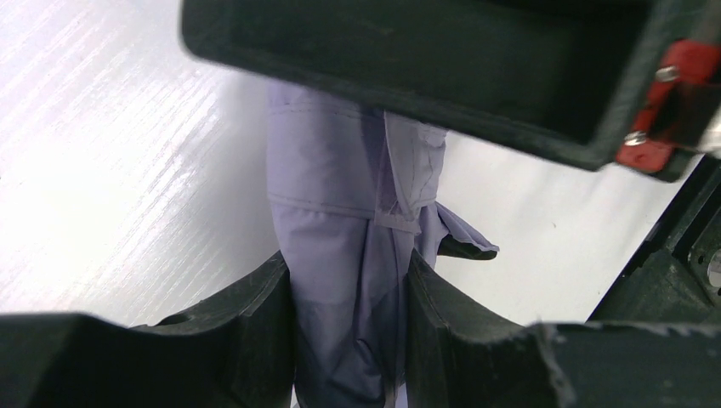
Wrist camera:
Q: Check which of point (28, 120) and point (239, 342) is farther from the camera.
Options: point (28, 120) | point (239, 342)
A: point (28, 120)
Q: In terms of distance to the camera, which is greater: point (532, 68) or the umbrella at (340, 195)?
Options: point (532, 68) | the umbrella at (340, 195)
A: the umbrella at (340, 195)
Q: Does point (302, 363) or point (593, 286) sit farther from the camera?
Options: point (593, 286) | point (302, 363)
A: point (593, 286)
